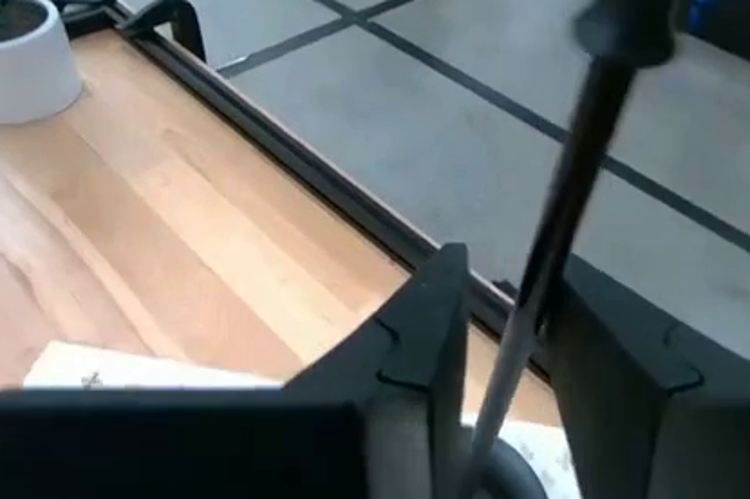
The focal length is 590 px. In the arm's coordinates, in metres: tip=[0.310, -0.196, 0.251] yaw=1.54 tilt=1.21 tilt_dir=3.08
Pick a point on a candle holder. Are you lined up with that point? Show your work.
Candle holder: at (552, 239)
Going straight down, the gripper lands: below the image
Gap right in the image ≈ 0.002 m
Gap up in the image ≈ -0.010 m (as if seen from straight overhead; perspective puts the point's pixel above the landing spot)
Image right, in the arm's axes = (cos(yaw), sin(yaw)) = (cos(1.54), sin(1.54)) = (0.031, 1.000)
Image up, in the arm's axes = (-sin(yaw), cos(yaw)) = (-1.000, 0.031)
Move = gap right · image right + gap up · image up = 0.002 · (0.031, 1.000) + (-0.010) · (-1.000, 0.031) = (0.010, 0.002) m
New position = tip + move = (0.310, -0.196) + (0.010, 0.002) = (0.320, -0.194) m
Length of the move = √(0.010² + 0.002²) = 0.010 m
Lined up (within 0.02 m)? 0.010 < 0.02, so yes
